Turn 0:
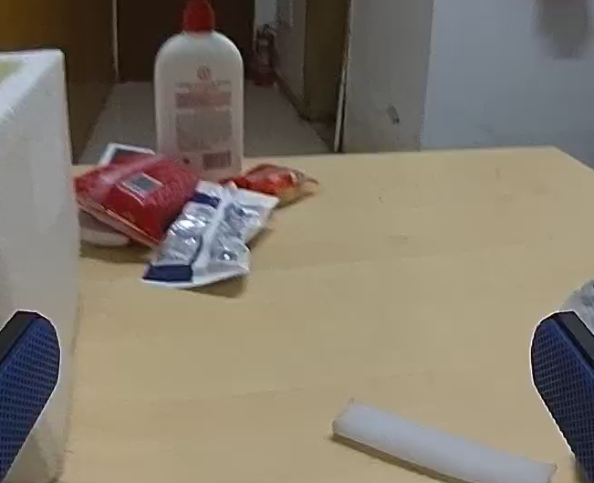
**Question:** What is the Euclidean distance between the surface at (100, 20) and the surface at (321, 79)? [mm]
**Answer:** ~1442 millimetres

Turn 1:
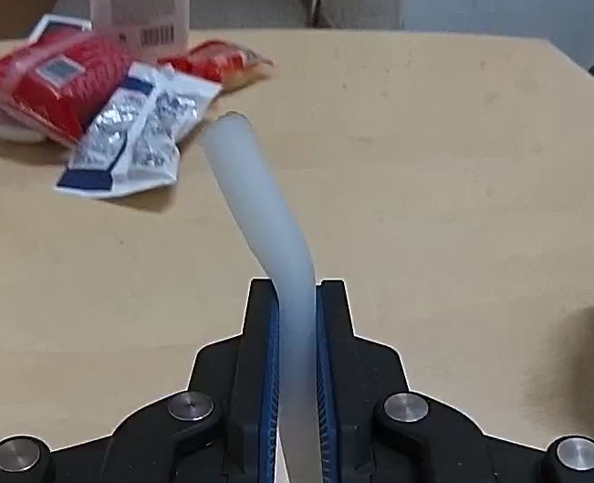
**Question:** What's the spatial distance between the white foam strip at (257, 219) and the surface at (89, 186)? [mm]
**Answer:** ~228 millimetres

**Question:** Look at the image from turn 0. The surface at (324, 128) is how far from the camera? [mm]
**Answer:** ~3140 millimetres

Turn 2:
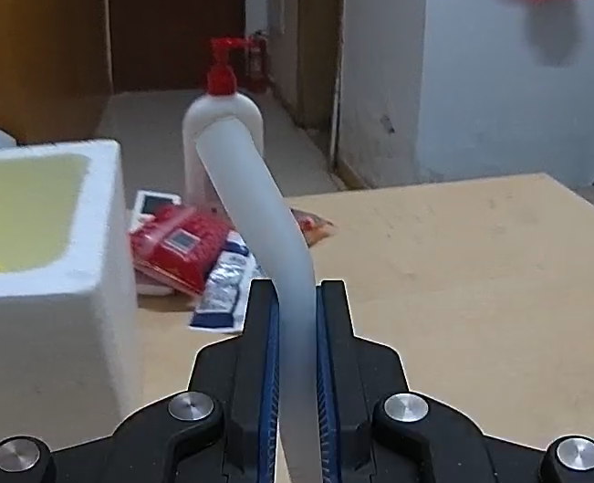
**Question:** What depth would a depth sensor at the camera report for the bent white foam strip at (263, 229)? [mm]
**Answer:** ~122 millimetres

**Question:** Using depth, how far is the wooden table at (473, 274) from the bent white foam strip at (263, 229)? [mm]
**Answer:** ~445 millimetres

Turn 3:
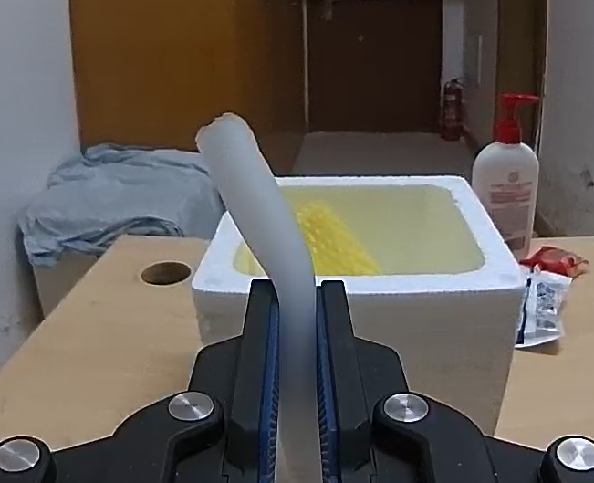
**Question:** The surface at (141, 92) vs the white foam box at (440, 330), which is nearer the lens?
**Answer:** The white foam box at (440, 330)

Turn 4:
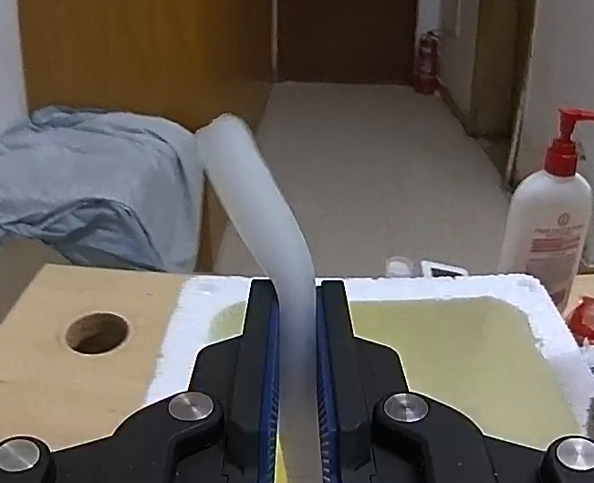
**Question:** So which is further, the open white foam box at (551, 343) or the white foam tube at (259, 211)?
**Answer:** The open white foam box

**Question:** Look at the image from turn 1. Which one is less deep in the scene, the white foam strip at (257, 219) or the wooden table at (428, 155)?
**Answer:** The white foam strip

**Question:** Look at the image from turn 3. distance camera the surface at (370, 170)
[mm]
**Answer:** ~3474 millimetres

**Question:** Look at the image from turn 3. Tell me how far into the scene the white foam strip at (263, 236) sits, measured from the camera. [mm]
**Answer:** ~122 millimetres

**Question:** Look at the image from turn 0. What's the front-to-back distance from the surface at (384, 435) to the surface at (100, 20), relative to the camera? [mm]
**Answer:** ~2890 millimetres

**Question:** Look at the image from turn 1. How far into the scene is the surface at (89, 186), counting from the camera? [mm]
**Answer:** ~319 millimetres

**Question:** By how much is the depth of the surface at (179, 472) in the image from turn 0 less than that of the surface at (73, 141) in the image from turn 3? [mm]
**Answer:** 1588 millimetres

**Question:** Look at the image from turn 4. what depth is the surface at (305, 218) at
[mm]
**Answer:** ~2280 millimetres

